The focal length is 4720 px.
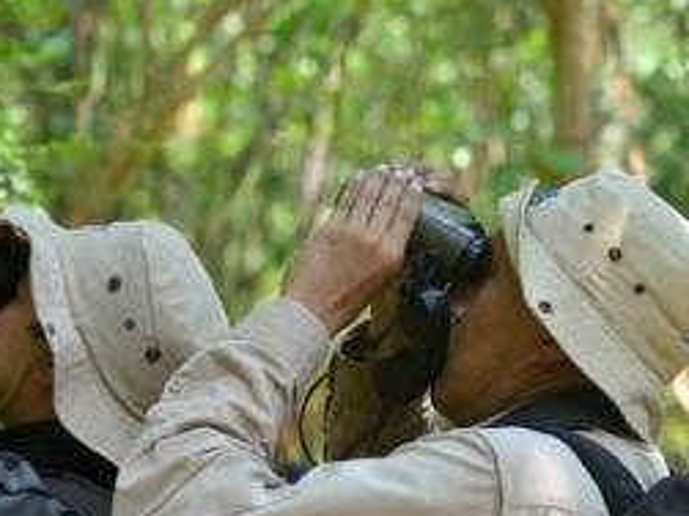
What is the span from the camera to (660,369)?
6.40m

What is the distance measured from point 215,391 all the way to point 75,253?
1.08 m

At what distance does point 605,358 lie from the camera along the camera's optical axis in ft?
20.5

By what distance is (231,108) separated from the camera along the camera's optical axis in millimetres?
29464

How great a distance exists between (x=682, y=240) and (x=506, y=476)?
777mm

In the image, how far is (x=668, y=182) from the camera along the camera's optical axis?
2144 cm

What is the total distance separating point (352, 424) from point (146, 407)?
1.31 ft

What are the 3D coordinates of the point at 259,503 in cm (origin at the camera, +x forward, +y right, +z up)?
(564, -10, -29)

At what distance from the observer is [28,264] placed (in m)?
6.94

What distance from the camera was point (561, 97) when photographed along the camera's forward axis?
626 inches

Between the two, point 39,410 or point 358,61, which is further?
point 358,61

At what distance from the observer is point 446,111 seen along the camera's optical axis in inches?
1074

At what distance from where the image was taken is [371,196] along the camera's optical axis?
20.7ft

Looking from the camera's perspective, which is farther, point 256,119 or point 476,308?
point 256,119

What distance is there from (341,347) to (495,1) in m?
17.8

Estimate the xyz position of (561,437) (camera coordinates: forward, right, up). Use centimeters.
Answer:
(605, 28, -23)

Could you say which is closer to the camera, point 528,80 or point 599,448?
point 599,448

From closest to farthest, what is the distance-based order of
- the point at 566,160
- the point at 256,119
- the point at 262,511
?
the point at 262,511 → the point at 566,160 → the point at 256,119

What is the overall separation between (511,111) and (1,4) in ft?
41.6

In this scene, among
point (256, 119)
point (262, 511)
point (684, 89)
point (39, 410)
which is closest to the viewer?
point (262, 511)

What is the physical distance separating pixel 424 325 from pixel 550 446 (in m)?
0.52

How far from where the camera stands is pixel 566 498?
577cm

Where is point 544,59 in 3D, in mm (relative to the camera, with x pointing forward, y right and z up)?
(25439, 1080, 1074)
